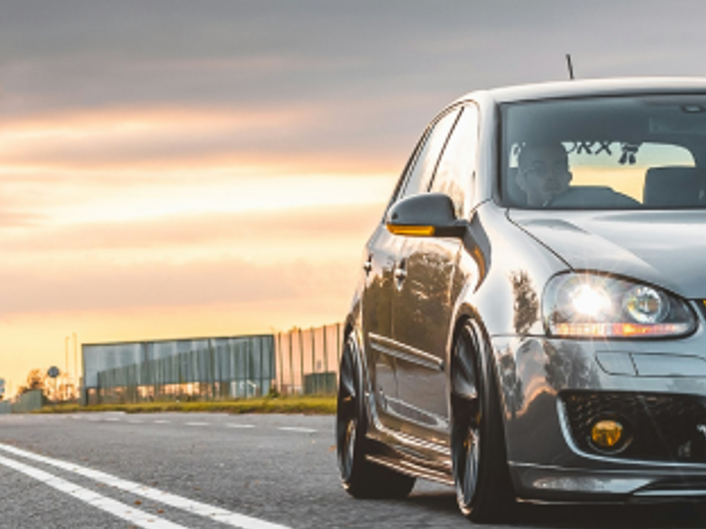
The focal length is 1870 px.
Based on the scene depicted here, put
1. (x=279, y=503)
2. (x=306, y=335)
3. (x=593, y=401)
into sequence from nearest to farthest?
1. (x=593, y=401)
2. (x=279, y=503)
3. (x=306, y=335)

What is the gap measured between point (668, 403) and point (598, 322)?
347mm

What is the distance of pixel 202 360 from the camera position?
218 ft

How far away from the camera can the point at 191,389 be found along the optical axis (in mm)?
67961

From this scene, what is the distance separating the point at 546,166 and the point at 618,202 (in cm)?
34

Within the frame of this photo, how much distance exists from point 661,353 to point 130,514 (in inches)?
118

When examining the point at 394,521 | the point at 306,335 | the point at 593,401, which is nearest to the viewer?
the point at 593,401

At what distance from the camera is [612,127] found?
7.26 metres

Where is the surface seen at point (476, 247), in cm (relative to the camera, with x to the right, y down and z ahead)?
(43, -6, 658)

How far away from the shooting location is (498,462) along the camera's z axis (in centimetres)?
610

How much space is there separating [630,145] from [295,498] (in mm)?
2388

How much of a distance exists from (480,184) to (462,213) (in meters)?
0.13

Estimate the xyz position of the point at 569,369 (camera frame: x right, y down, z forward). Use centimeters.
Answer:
(67, 33, 579)

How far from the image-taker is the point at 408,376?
290 inches

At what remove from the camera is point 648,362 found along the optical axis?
5663mm

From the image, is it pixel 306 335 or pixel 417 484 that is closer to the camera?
pixel 417 484

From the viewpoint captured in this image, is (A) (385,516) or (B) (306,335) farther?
(B) (306,335)

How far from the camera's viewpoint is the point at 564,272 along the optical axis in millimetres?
5908

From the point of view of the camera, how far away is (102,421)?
31.6 meters

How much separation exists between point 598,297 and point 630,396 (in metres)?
0.34

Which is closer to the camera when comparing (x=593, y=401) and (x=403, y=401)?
(x=593, y=401)

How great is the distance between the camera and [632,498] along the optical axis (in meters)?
5.73

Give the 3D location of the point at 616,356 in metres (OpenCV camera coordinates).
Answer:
(0.81, 0.28, 5.71)
